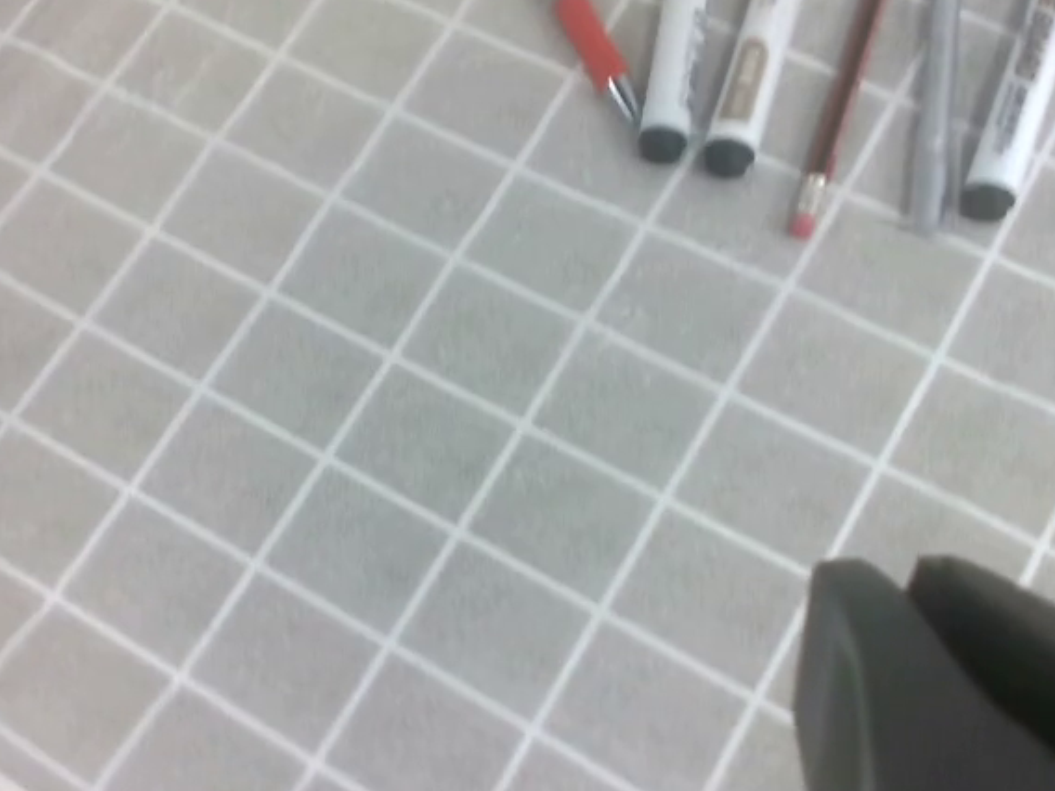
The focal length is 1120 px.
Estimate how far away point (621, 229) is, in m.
0.355
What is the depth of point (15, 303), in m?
0.369
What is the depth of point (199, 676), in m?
0.323
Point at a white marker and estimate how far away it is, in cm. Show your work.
Pixel: (1003, 155)
Edge pixels: (997, 94), (1046, 111)
Span in the image = √((1046 - 997)² + (111 - 94)²) = 52 px
Actual span ≈ 1.5 cm
Distance = focal length · actual span / span in the image = 1120 · 1.5 / 52 = 32.3 cm
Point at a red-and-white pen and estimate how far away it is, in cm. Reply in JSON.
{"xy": [604, 62], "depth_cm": 37.0}
